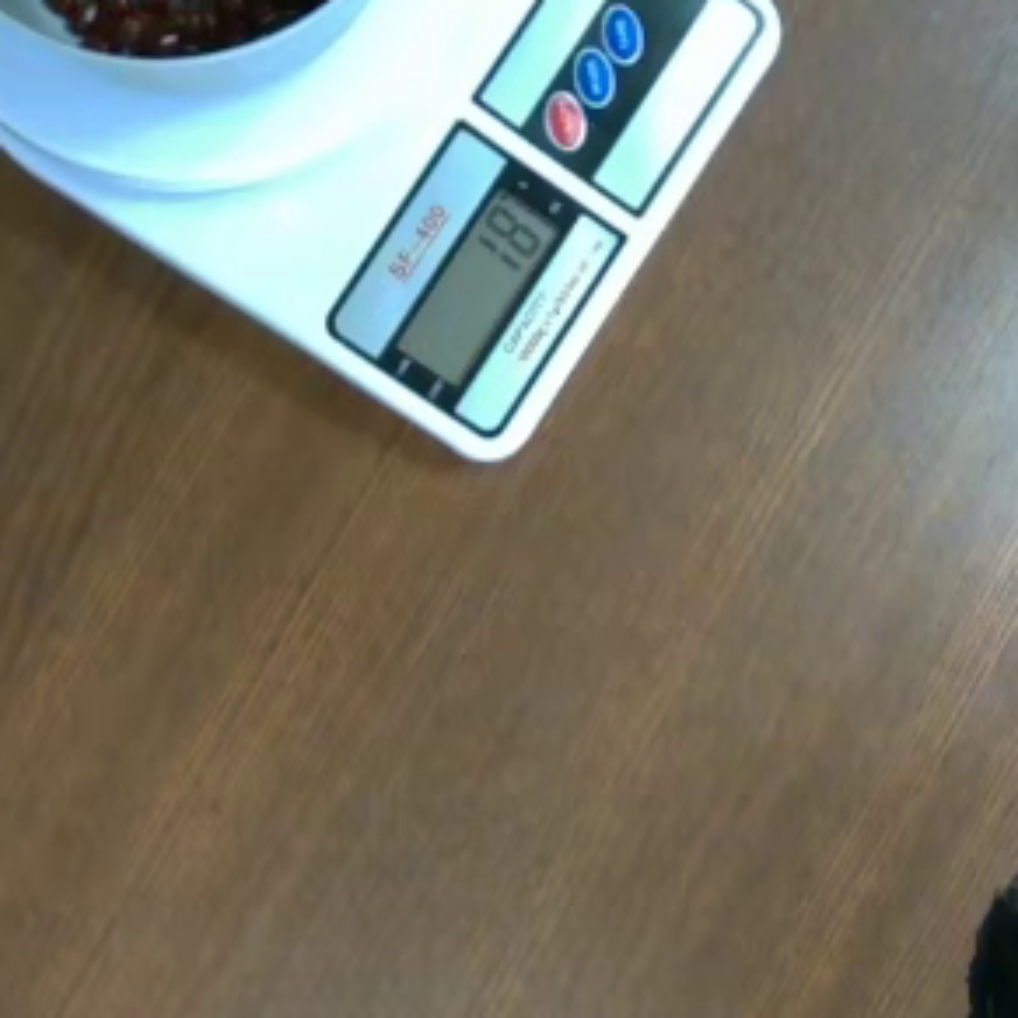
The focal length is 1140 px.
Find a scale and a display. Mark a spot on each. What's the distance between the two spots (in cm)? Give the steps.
Scale: pixel (411, 194), depth: about 30.4 cm
Display: pixel (512, 232), depth: about 30.8 cm
Difference in the image plane: about 2.9 cm
Depth difference = 30.8 - 30.4 = 0.4 cm
Total distance = sqrt(difference in the image plane^2 + depth difference^2) = sqrt(2.9^2 + 0.4^2) = 2.9 cm
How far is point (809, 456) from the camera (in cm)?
32.5
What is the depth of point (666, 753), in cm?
32.1
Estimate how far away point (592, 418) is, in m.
0.324
